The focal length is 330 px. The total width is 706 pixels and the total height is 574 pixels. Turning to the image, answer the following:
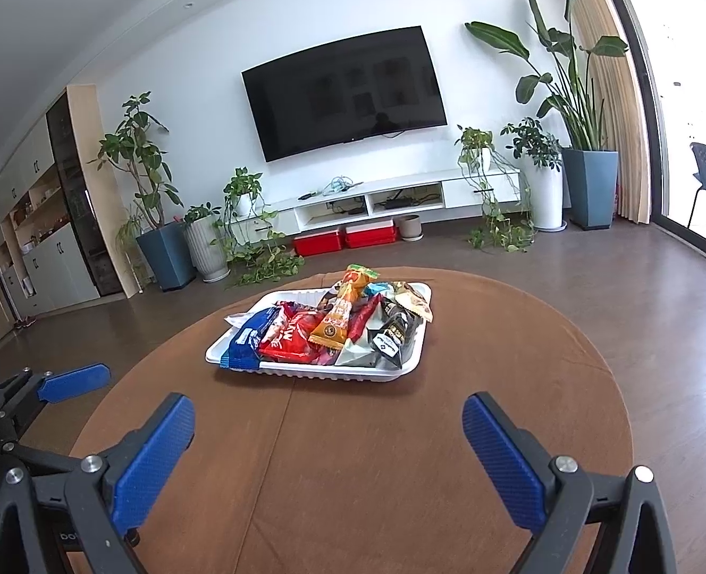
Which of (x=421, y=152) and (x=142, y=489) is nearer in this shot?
(x=142, y=489)

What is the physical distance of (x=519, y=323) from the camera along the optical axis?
0.35m

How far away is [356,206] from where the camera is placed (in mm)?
2212

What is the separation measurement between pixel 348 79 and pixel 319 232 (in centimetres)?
108.9

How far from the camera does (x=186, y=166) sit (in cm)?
224.0

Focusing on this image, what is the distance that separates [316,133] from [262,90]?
520 mm

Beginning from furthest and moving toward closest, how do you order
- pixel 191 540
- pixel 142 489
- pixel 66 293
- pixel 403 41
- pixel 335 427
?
pixel 66 293, pixel 403 41, pixel 335 427, pixel 191 540, pixel 142 489

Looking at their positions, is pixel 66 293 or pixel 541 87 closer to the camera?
pixel 541 87

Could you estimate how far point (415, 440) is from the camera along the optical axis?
0.809 feet

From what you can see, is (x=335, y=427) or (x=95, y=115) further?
(x=95, y=115)

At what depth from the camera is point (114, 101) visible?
2.02 meters

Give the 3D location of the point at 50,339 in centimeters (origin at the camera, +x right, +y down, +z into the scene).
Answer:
(-290.3, 46.5, 210.0)

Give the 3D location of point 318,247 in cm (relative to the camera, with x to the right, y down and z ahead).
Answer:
(-24.0, -27.8, 225.7)

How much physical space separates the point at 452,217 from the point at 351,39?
1.42 metres

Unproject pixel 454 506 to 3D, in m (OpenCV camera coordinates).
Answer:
(0.074, 0.150, 0.181)

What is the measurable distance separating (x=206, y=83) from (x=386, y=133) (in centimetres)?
142.9

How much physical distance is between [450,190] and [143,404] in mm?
1897

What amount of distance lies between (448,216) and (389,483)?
86.20 inches

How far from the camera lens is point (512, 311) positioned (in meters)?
0.38

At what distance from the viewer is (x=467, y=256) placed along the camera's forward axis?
1743 mm

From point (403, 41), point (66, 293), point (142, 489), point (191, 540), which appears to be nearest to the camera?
point (142, 489)

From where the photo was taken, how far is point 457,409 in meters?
0.27

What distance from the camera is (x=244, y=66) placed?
6.212ft
